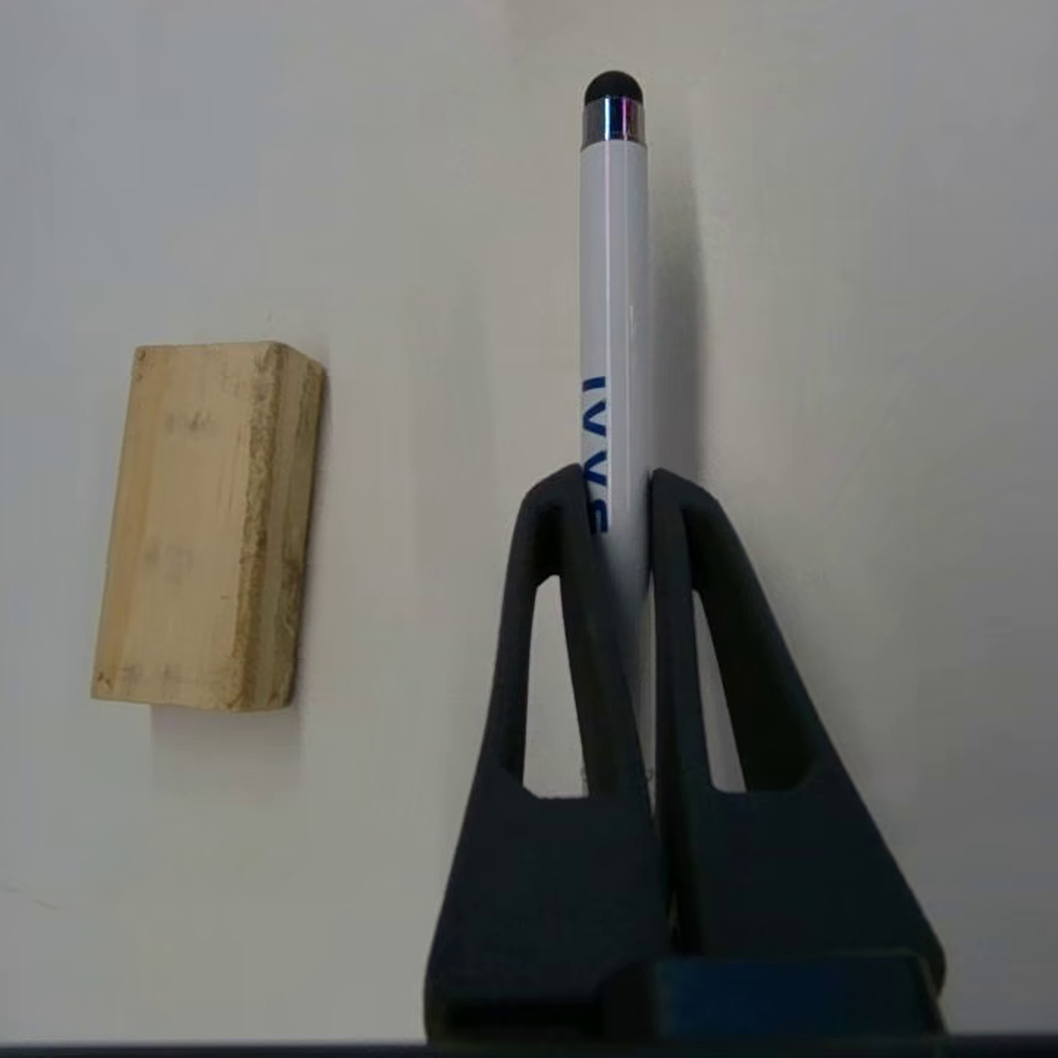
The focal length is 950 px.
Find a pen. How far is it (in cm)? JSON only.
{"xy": [616, 293], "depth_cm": 11.8}
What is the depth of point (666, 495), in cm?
11.4
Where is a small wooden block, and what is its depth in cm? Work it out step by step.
Position in the image: (209, 523)
Edge pixels: (191, 707), (229, 343)
Size in pixels = sqrt((229 - 191)^2 + (707 - 343)^2) = 366 px
Physical size: about 5.8 cm
Depth = focal length * physical size / size in pixels = 950 * 5.8 / 366 = 15.1 cm
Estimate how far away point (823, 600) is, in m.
0.136
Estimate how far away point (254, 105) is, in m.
0.180
